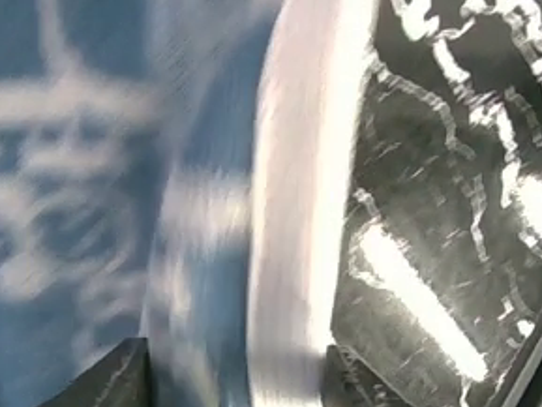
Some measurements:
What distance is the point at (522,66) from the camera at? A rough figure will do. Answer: Around 368 mm.
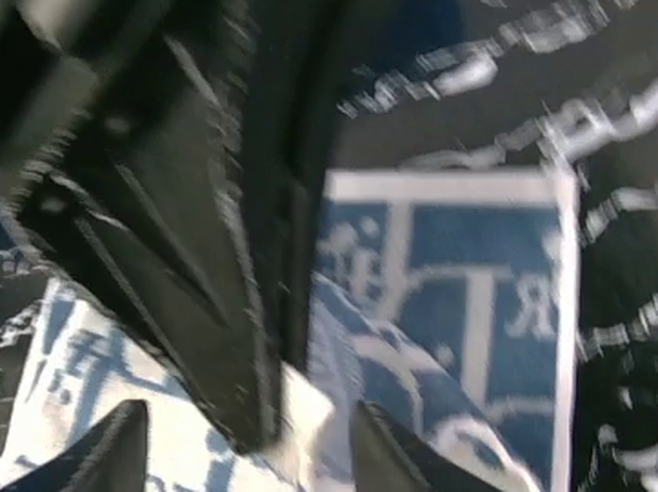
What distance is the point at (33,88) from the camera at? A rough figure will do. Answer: Around 142 mm.
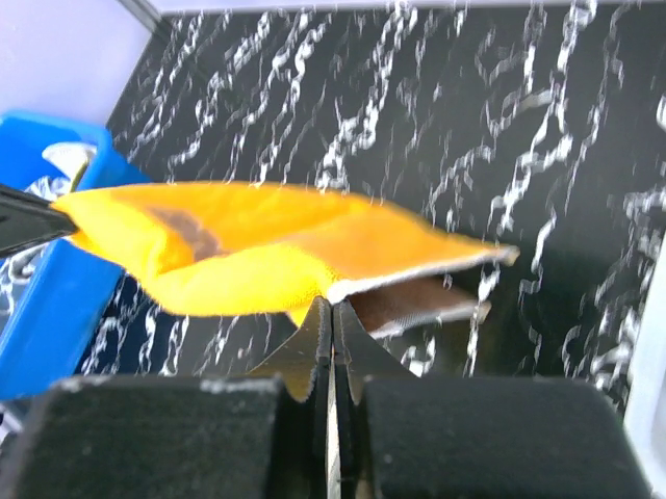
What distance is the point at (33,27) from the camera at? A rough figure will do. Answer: Around 655 mm.
